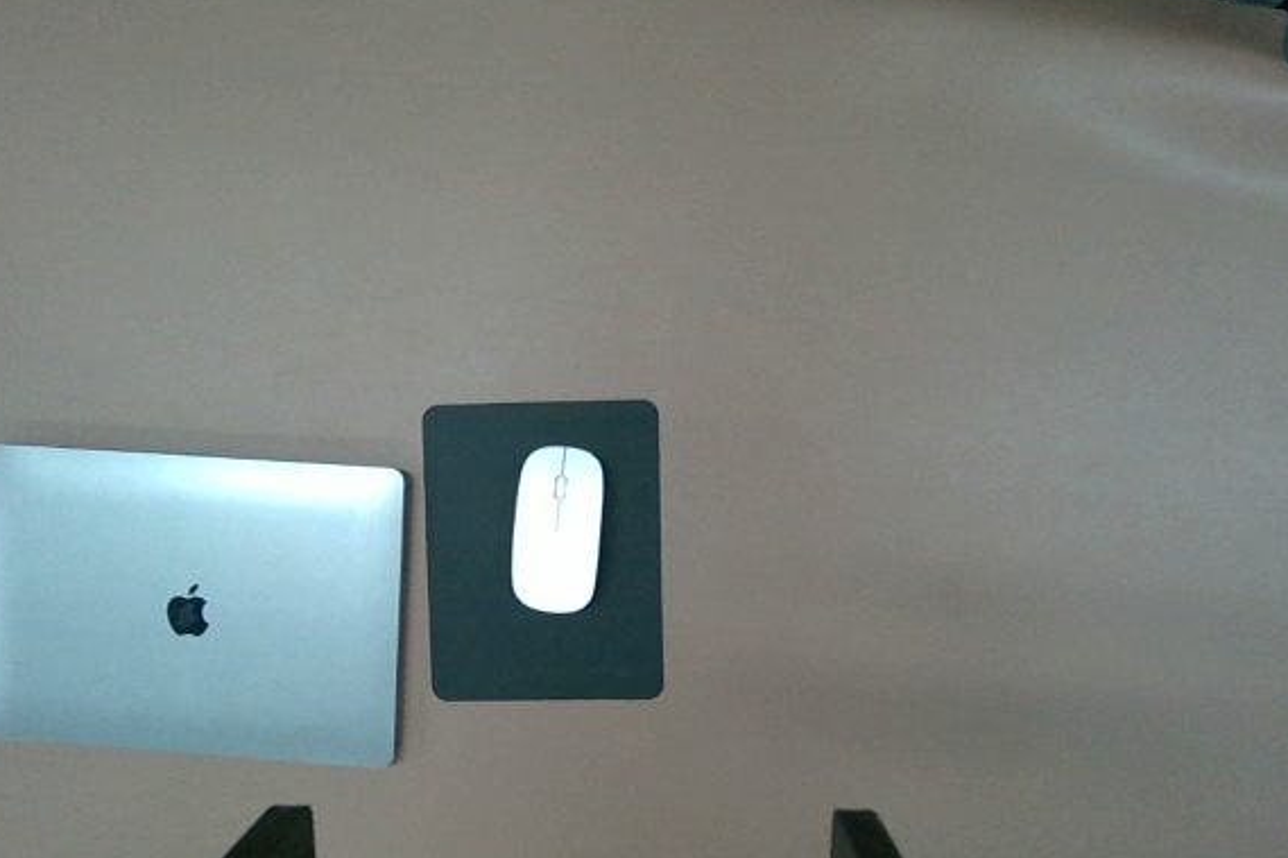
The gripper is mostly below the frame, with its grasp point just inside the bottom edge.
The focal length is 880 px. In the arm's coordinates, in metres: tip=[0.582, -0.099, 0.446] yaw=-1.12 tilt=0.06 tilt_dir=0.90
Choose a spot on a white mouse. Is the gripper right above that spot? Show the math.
White mouse: at (557, 530)
Where the gripper would land: (632, 593)
Offset right in the picture ≈ -0.049 m
Offset up in the picture ≈ 0.045 m
Picture right, in the arm's axes = (cos(yaw), sin(yaw)) = (cos(-1.12), sin(-1.12)) = (0.436, -0.900)
Picture up, in the arm's axes = (-sin(yaw), cos(yaw)) = (0.900, 0.436)
Move = offset right × picture right + offset up × picture up = -0.049 × (0.436, -0.900) + 0.045 × (0.900, 0.436) = (0.019, 0.064) m
Goal = tip + move = (0.582, -0.099) + (0.019, 0.064) = (0.601, -0.035) m
Distance to move = √(0.019² + 0.064²) = 0.067 m
Lined up (within 0.02 m)? 0.067 ≥ 0.02, so no
